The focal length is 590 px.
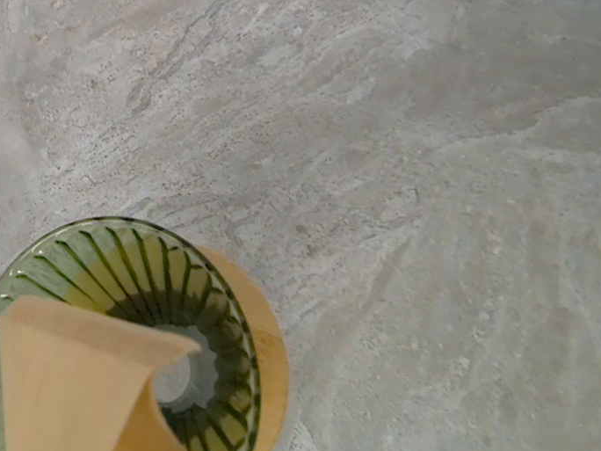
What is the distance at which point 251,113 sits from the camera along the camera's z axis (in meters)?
0.393

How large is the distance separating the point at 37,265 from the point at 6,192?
0.742 feet

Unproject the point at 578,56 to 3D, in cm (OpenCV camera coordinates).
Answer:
(14.5, -9.0, 40.1)

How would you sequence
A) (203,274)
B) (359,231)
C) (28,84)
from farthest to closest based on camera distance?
1. (28,84)
2. (359,231)
3. (203,274)

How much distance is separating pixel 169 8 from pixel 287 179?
0.487 ft

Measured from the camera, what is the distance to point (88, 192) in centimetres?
38.0

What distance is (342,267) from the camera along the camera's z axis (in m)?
0.370

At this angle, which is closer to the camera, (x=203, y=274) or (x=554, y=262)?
(x=203, y=274)

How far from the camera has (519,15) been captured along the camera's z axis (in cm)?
40.8

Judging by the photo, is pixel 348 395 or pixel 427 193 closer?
pixel 348 395

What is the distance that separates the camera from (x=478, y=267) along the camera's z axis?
37.1 centimetres

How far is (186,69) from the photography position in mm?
402

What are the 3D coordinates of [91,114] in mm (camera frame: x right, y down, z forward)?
(-144, -73, 394)

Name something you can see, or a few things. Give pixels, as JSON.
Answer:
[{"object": "filter", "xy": [76, 399]}, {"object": "dripper", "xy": [203, 309]}]

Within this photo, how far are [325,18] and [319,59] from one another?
0.093 feet

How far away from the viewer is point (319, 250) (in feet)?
1.220

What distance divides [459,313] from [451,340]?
0.048ft

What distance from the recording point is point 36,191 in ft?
1.247
